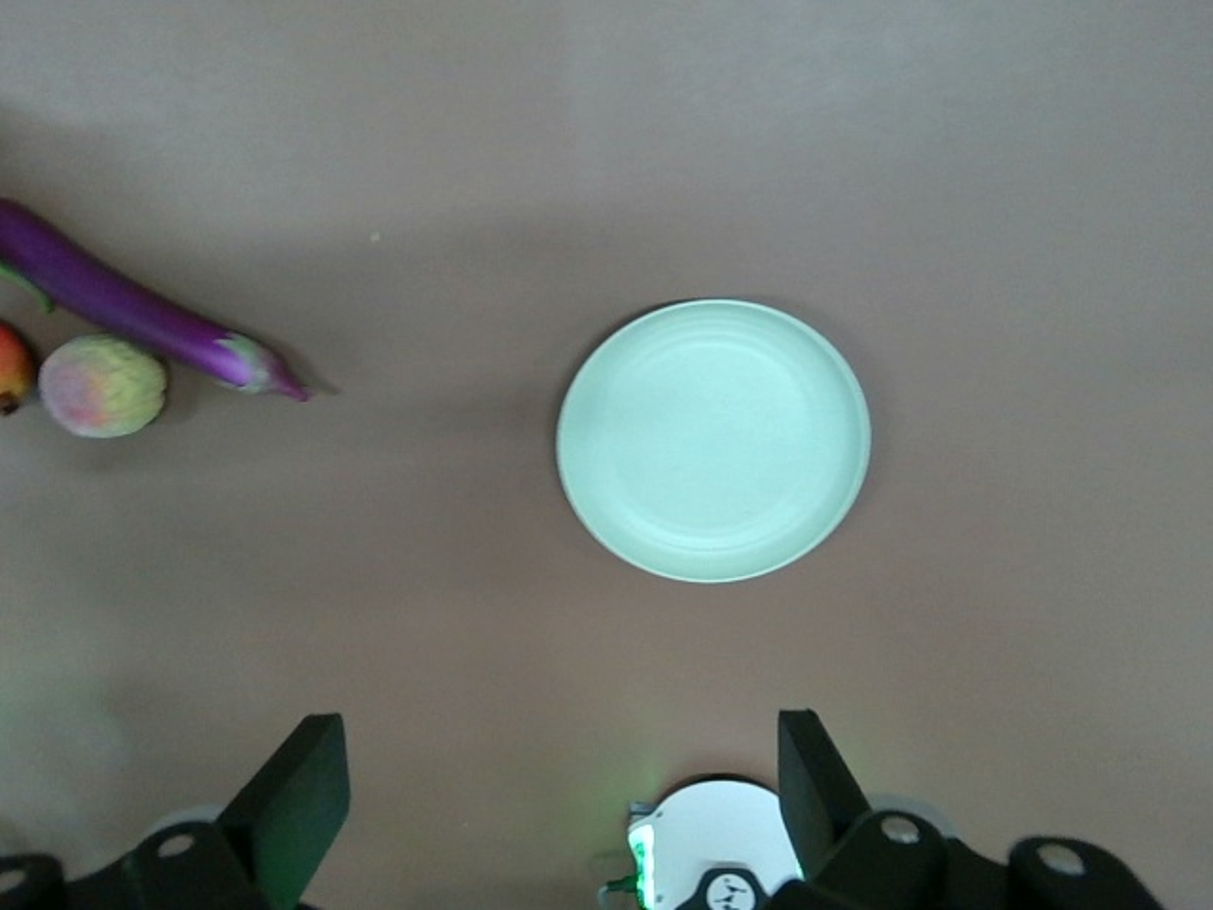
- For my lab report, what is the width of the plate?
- 22.5 cm
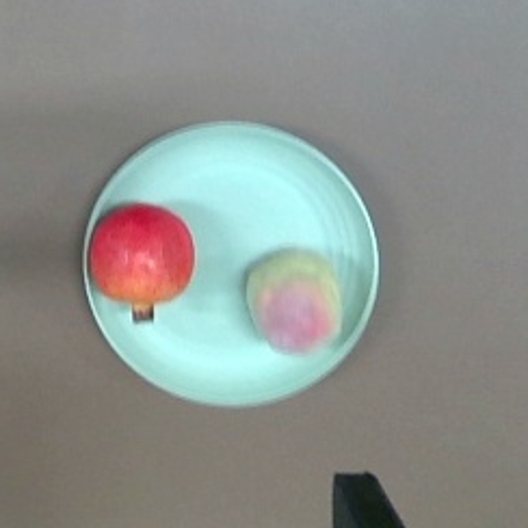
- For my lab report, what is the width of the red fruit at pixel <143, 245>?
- 7.8 cm
